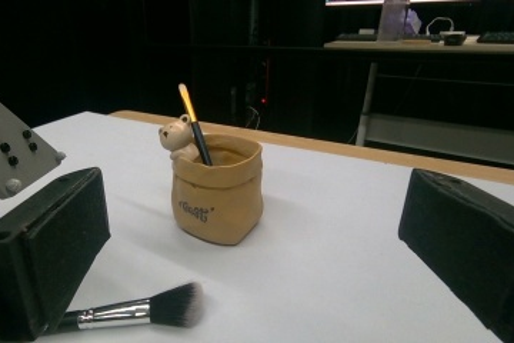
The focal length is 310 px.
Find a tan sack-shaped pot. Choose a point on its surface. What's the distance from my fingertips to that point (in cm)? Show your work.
Where the fingertips would meet: pixel (252, 189), depth ≈ 11.2 cm
Tan sack-shaped pot: pixel (216, 193), depth ≈ 24.5 cm
Ahead = object depth - fingertip depth = 24.5 - 11.2 = 13.3 cm
Right of the fingertips ≈ -1.8 cm
Down from the fingertips ≈ 1.1 cm
Distance = sqrt(ahead^2 + right^2 + down^2) = sqrt(13.3^2 + (-1.8)^2 + 1.1^2) = 13.5 cm
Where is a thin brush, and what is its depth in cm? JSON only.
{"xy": [194, 132], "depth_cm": 27.1}
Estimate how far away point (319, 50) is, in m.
1.046
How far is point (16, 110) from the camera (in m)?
1.177
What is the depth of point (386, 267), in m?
0.238
